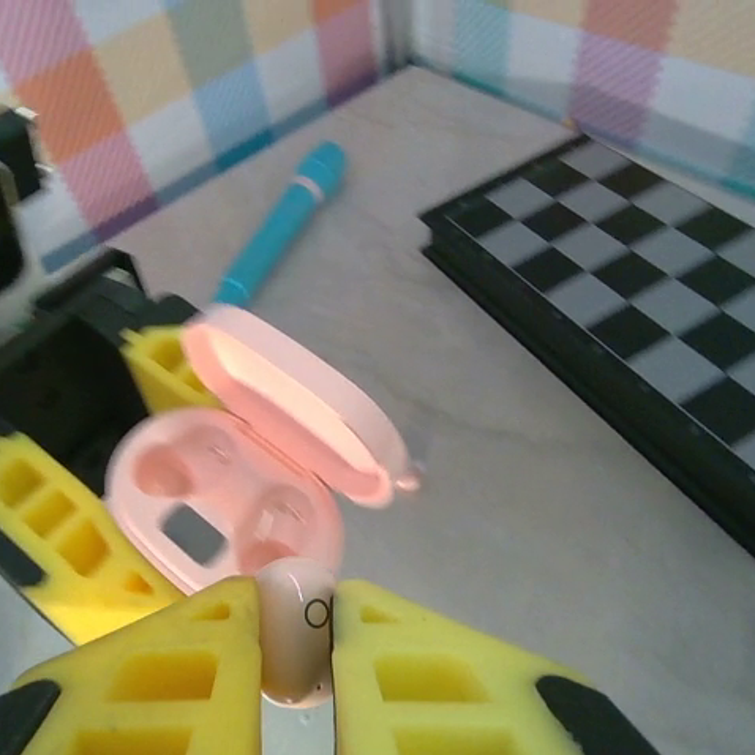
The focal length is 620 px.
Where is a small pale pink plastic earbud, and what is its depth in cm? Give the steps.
Position in the image: (296, 585)
Edges: (296, 558), (296, 706)
Apparent span = 706 - 558 = 148 px
Real span ≈ 2.0 cm
Depth = focal length · real span / apparent span = 620 · 2.0 / 148 = 8.4 cm
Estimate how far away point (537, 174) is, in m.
0.54
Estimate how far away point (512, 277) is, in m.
0.47
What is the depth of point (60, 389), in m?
0.18
